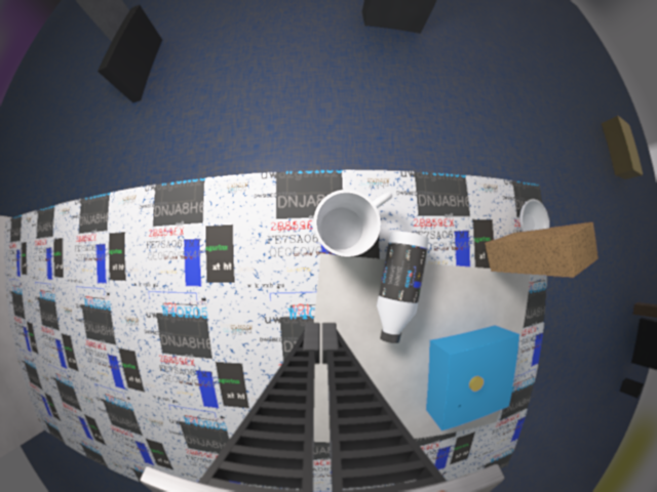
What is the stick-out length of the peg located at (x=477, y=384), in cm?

approx. 0.7 centimetres

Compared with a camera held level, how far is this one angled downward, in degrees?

approx. 86 degrees

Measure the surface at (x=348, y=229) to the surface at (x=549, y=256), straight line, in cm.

approx. 28.9 centimetres

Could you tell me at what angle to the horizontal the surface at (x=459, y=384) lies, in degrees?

approx. 0 degrees

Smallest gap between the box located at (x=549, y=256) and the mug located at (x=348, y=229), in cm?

approx. 19.6 centimetres

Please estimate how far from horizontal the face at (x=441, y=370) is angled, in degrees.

approx. 90 degrees

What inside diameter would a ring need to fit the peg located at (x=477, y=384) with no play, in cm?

approx. 2.4 centimetres

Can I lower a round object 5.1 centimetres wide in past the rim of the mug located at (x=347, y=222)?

yes

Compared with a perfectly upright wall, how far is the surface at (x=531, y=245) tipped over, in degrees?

approx. 0 degrees

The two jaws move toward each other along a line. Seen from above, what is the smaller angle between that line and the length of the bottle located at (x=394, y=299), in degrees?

approx. 80 degrees

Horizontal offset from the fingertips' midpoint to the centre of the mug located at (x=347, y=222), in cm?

approx. 8.4 centimetres

